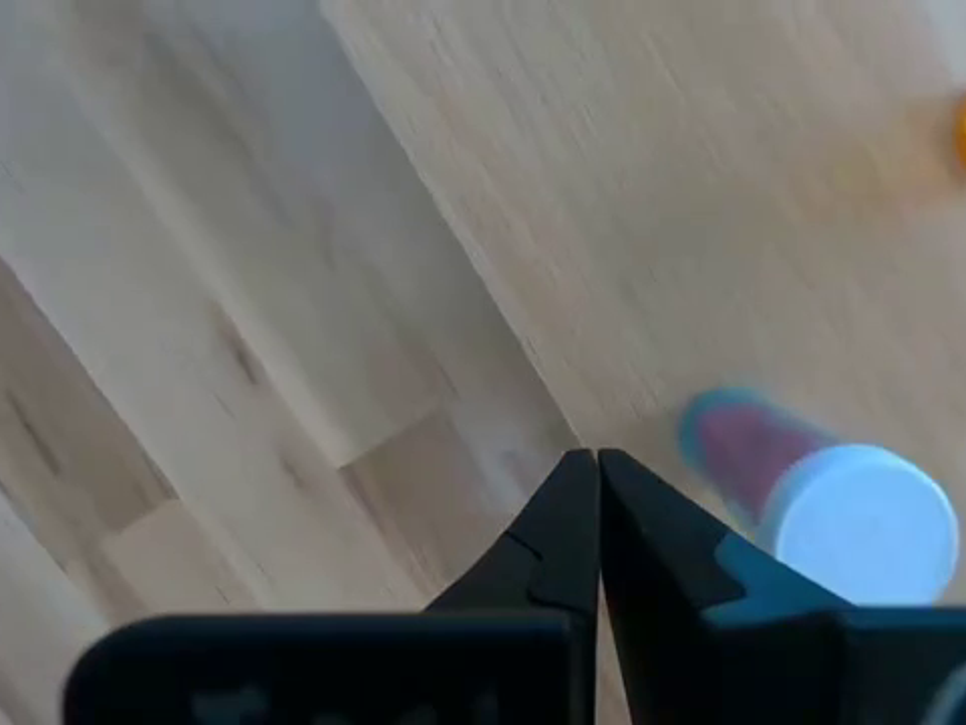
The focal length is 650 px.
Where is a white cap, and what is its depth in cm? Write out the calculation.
Position in the image: (858, 526)
Opposite edges: (782, 478), (953, 572)
Size in the image = √((953 − 782)² + (572 − 478)²) = 195 px
Real size ≈ 2.6 cm
Distance from the camera = focal length × real size / size in the image = 650 × 2.6 / 195 = 8.7 cm
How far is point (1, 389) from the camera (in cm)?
18.8
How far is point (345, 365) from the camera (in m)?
0.19
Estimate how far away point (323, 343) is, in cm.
19.0
